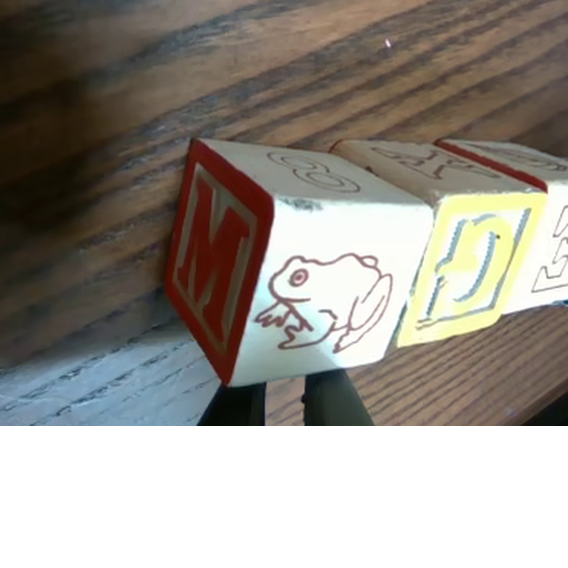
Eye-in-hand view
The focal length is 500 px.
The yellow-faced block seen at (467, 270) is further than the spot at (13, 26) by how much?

24 mm

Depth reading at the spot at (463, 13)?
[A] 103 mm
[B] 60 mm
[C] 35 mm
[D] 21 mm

A

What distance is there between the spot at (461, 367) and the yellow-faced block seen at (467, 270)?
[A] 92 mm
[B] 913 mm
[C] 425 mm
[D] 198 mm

A

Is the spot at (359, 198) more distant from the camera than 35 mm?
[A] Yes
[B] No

A

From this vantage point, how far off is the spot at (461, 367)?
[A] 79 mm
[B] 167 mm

B

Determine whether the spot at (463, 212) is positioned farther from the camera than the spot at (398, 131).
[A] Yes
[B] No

B

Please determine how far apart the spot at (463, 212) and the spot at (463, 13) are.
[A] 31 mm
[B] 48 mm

B

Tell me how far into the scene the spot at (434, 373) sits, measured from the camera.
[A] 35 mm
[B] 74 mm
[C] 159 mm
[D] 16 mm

C

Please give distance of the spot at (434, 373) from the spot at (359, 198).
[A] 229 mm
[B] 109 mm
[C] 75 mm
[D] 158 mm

B

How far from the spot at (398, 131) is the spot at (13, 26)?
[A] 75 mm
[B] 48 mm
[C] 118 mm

A

